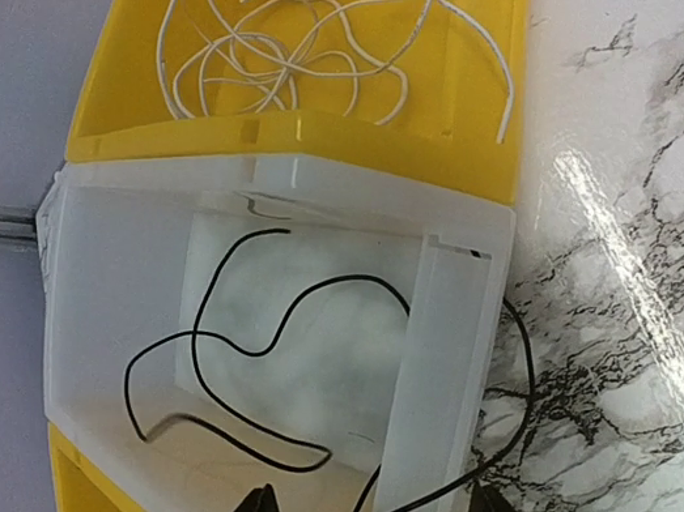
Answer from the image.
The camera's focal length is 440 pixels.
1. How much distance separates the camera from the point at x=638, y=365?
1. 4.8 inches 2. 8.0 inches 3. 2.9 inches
1. 4.8 inches
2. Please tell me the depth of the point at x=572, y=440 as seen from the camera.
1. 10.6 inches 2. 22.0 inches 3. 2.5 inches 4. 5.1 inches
4. 5.1 inches
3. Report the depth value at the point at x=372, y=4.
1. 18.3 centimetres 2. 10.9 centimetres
1. 18.3 centimetres
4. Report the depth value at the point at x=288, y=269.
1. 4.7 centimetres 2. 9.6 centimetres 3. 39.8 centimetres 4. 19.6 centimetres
4. 19.6 centimetres
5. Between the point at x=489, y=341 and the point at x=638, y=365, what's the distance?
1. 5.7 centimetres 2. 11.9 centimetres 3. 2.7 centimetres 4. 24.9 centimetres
1. 5.7 centimetres
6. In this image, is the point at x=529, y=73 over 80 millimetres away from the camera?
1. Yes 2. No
1. Yes
